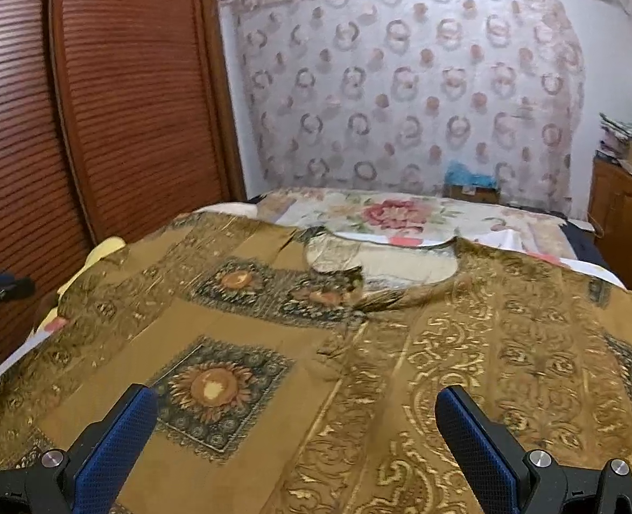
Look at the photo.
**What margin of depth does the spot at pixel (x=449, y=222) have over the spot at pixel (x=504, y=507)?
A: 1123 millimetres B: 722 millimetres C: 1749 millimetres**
A

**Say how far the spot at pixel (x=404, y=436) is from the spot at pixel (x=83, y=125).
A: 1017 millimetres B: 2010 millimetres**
A

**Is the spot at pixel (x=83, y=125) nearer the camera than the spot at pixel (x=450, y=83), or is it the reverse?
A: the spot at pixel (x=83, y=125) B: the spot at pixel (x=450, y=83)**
A

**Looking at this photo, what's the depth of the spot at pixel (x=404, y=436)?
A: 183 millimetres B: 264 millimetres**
A

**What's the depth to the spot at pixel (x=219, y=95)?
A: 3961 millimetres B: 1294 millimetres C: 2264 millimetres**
B

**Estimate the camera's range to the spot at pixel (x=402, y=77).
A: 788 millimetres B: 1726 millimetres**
B

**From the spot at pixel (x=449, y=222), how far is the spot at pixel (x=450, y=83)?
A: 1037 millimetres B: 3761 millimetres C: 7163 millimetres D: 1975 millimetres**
A

